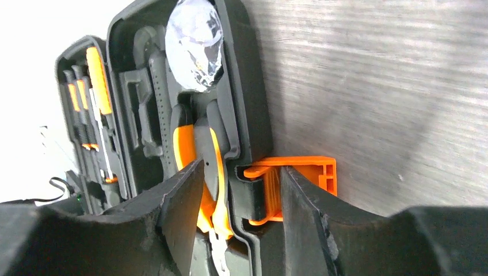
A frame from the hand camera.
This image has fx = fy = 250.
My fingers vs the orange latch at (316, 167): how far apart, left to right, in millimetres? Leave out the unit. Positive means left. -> -42
